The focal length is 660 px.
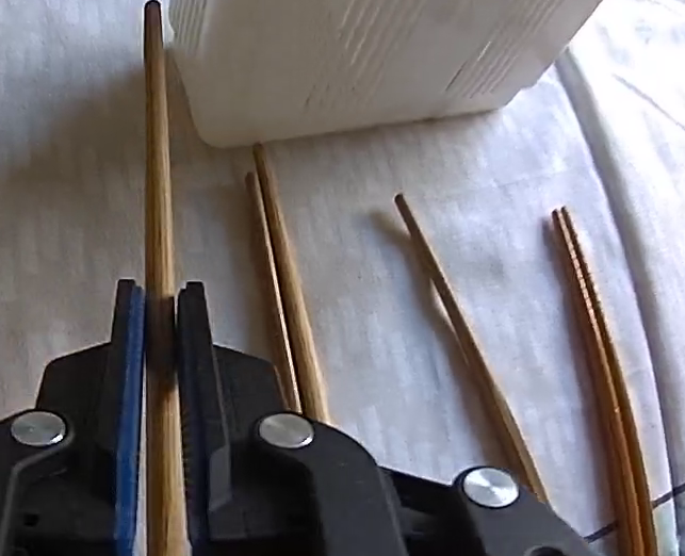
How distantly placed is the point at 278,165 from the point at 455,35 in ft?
0.230

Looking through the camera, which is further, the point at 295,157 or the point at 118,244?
the point at 295,157

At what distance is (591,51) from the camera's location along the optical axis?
0.287 metres

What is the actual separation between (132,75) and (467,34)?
0.110 metres

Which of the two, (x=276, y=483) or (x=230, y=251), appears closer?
(x=276, y=483)

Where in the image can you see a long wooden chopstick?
(160, 170)

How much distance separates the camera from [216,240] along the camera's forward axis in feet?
0.632

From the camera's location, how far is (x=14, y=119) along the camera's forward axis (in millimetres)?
183

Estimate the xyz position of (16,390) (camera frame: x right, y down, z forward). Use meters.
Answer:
(-0.084, 0.033, 0.158)

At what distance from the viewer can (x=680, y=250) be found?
0.849 ft

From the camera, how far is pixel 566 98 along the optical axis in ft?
0.880

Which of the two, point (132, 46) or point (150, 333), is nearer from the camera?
point (150, 333)

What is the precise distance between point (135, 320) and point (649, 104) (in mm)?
274

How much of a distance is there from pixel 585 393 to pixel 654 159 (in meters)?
0.119

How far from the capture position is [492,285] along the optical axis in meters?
0.220

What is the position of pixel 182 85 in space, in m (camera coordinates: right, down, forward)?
(-0.053, -0.064, 0.208)

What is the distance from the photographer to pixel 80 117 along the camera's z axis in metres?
0.191

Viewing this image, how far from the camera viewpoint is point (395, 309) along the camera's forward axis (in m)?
0.205
